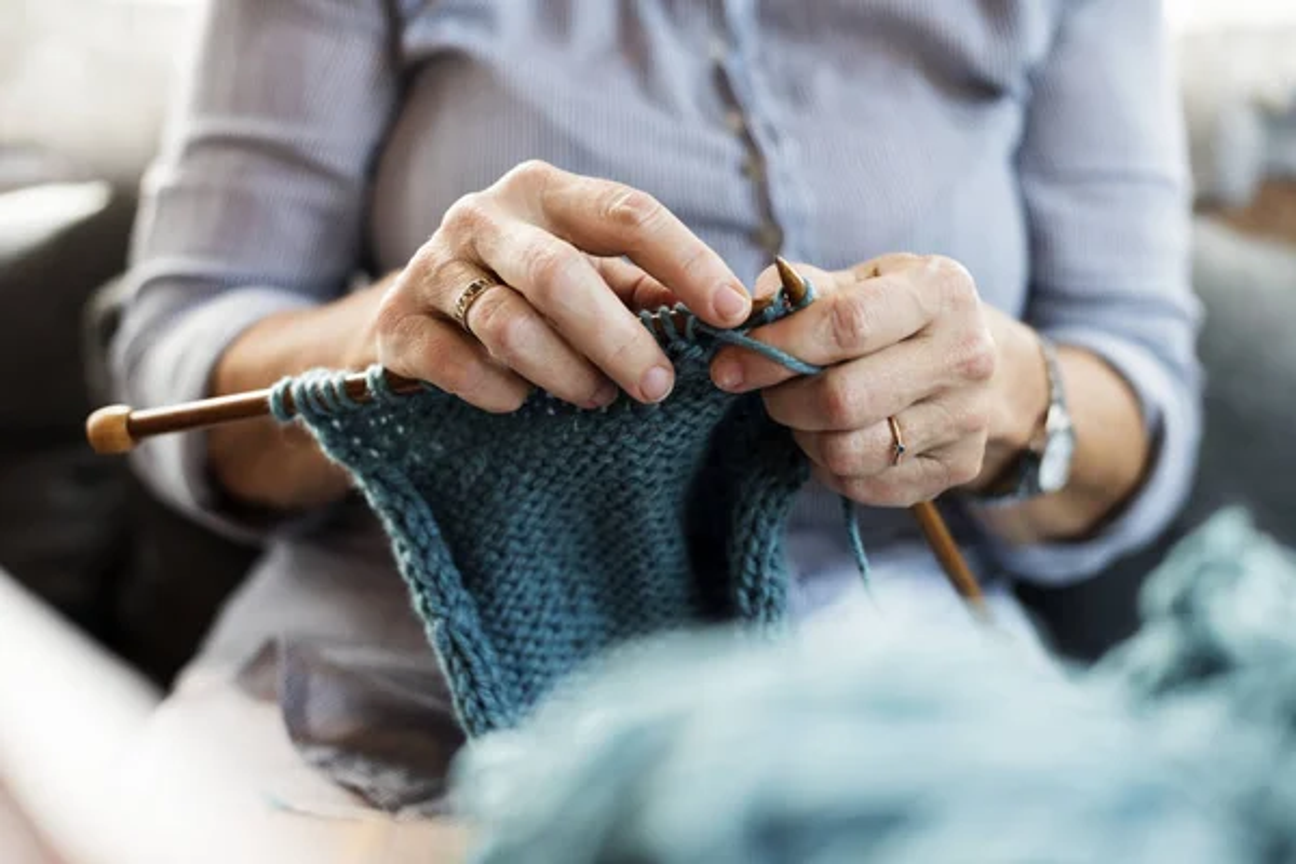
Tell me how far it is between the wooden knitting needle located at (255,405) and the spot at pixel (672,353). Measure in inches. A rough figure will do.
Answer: approx. 6 inches
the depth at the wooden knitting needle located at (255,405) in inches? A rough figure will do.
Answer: approx. 24 inches
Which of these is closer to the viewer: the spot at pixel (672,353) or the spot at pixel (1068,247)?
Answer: the spot at pixel (672,353)
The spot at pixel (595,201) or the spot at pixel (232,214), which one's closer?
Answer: the spot at pixel (595,201)
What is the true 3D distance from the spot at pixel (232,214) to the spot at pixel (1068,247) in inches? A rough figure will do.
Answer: approx. 15 inches
